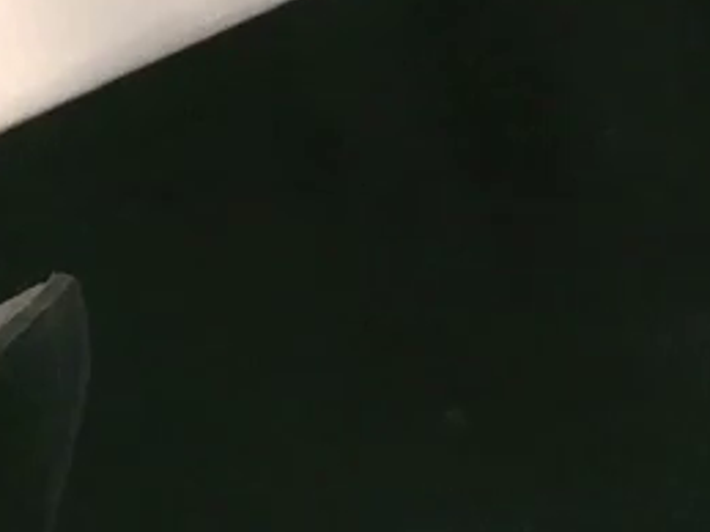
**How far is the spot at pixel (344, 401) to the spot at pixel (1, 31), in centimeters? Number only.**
9.1

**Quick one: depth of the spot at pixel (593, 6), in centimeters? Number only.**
20.3

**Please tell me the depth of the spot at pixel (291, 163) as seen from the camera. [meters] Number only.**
0.215

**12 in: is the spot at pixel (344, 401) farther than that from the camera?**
no

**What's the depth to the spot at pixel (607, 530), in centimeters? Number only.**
22.3

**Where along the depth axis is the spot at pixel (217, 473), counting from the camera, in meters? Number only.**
0.228

